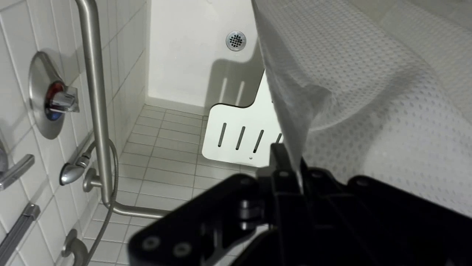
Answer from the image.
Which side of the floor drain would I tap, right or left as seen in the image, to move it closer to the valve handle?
right
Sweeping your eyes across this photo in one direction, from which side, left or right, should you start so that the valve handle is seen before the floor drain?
left
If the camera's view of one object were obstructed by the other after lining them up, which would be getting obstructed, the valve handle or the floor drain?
the floor drain
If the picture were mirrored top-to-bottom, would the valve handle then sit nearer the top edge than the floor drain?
yes
